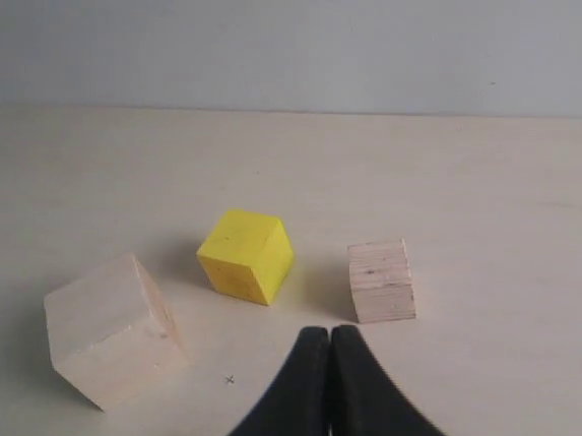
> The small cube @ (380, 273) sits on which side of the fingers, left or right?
That's right.
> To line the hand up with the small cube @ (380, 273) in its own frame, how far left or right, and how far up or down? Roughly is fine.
Shift 2 inches right and 4 inches down.
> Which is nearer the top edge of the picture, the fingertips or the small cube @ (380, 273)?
The small cube @ (380, 273) is nearer the top of the picture than the fingertips.
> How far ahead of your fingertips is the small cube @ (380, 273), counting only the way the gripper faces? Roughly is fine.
11 inches forward.
